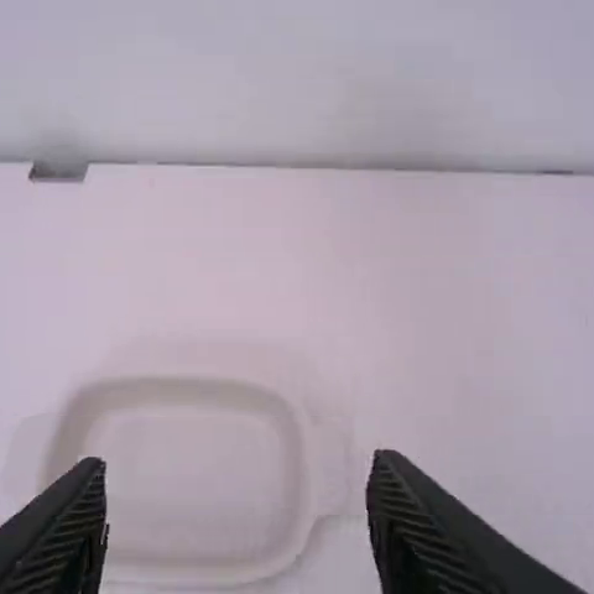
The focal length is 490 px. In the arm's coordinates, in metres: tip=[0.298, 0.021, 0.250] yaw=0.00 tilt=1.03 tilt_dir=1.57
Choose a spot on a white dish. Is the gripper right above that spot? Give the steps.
White dish: at (181, 489)
Where the gripper would land: (249, 575)
Error right in the picture ≈ -0.050 m
Error up in the picture ≈ 0.059 m
Picture right, in the arm's axes = (cos(yaw), sin(yaw)) = (cos(0.00), sin(0.00)) = (1.000, 0.000)
Picture up, in the arm's axes = (-sin(yaw), cos(yaw)) = (0.000, 1.000)
Move = error right × picture right + error up × picture up = -0.050 × (1.000, 0.000) + 0.059 × (0.000, 1.000) = (-0.050, 0.059) m
Goal = tip + move = (0.298, 0.021) + (-0.050, 0.059) = (0.248, 0.080) m
Length of the move = √((-0.050)² + 0.059²) = 0.077 m
Lined up (within 0.02 m)? 0.077 ≥ 0.02, so no
